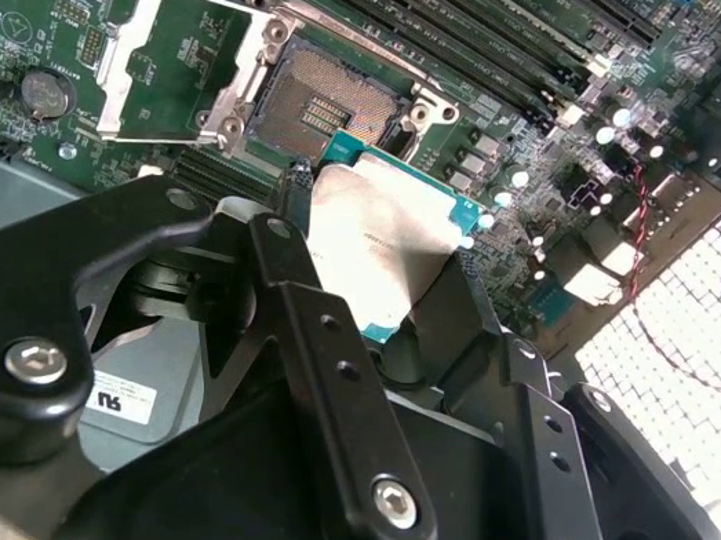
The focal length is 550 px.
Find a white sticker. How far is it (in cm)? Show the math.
Location: (117, 396)
Opposite edges: (116, 415), (127, 381)
Size in pixels = sqrt((127 - 116)^2 + (415 - 381)^2) = 36 px
True size ≈ 1.4 cm
Depth = focal length * true size / size in pixels = 550 * 1.4 / 36 = 21.4 cm
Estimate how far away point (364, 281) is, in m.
0.160
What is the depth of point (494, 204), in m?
0.270
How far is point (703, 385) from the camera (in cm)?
20.8
